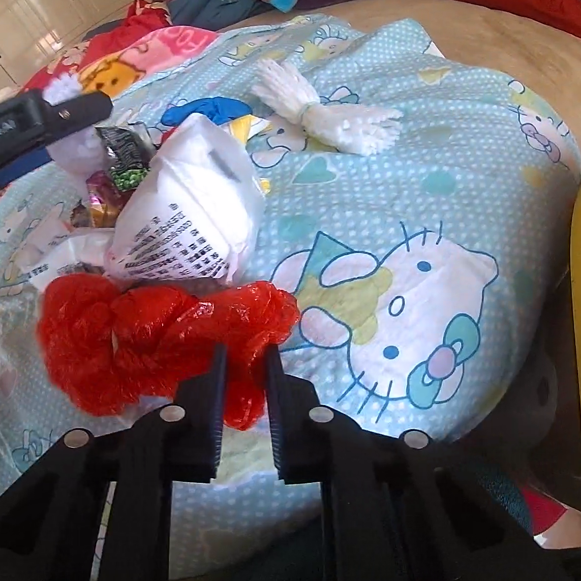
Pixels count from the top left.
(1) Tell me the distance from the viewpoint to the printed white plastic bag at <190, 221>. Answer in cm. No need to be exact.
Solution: around 13 cm
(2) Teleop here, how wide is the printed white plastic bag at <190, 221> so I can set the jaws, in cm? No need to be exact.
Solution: around 6 cm
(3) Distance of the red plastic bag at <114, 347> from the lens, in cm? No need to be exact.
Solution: around 13 cm
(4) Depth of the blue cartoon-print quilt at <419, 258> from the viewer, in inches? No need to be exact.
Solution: around 5 in
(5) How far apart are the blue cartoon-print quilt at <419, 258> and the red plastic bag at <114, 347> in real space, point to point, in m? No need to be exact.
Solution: around 0.15 m
